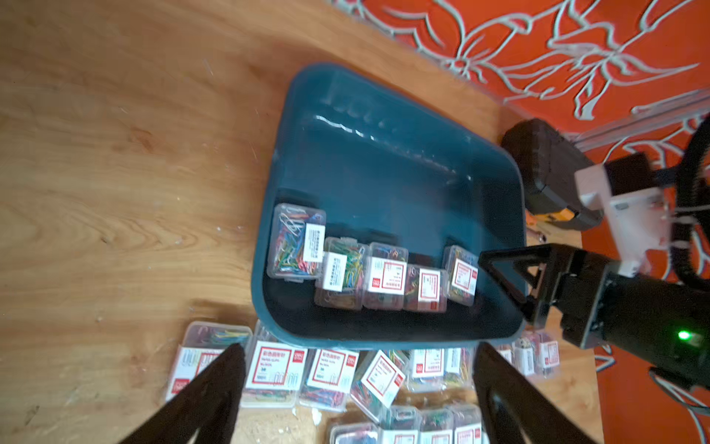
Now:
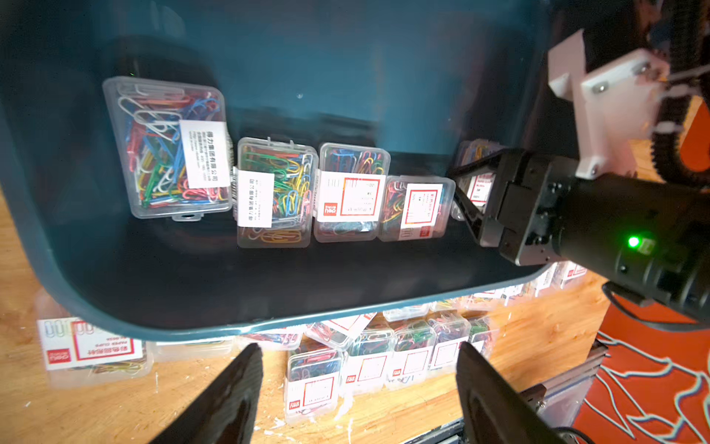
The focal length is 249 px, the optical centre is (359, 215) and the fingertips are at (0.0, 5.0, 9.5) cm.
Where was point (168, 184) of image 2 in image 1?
[291, 259]
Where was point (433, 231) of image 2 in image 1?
[439, 306]
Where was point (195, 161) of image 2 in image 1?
[309, 245]
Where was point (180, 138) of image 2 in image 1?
[303, 233]
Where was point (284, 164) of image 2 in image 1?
[350, 252]
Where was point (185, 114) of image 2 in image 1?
[306, 222]
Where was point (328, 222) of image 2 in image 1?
[374, 292]
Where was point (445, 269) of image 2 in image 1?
[451, 335]
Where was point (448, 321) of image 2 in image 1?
[460, 406]
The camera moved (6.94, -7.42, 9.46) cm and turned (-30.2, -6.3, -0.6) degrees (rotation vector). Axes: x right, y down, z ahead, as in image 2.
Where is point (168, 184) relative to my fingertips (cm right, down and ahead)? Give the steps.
Match in image 1: (291, 259)
Lens distortion: small
Corrected for the turn = (291, 259) rotated by (30.2, 6.3, 0.6) degrees = (318, 123)
Shift in x = 318 - 168 = 150 px
Pixels from centre = 318 - 359 = -41 px
Depth = (focal length * move right - pixels from centre * move ahead) / shift = (249 * 6.94 - (-41) * 9.46) / 150 = (1728.06 - (-387.86)) / 150 = 2115.92 / 150 = 14.1 cm
Right of the camera: about -10.8 cm
Down from the camera: about -1.6 cm
From the fingertips = (right, down, depth) - fingertips = (-10.8, -1.6, 14.1) - (0.0, 5.0, 9.5) = (-10.8, -6.6, 4.6) cm
Is that point where the fingertips would close? no
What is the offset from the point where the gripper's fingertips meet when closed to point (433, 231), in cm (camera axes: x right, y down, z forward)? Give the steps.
Match in image 1: (439, 306)
Lens distortion: small, but non-square pixels can throw off triangulation
Depth by eye: about 22.5 cm
Right of the camera = (x - centre x) * depth / focal length = (433 - 359) * 22.5 / 249 = 6.7 cm
Down from the camera = (y - centre y) * depth / focal length = (231 - 215) * 22.5 / 249 = 1.4 cm
From the fingertips = (right, down, depth) - fingertips = (6.7, 1.4, 22.5) - (0.0, 5.0, 9.5) = (6.7, -3.6, 13.0) cm
Is that point where the fingertips would close? no
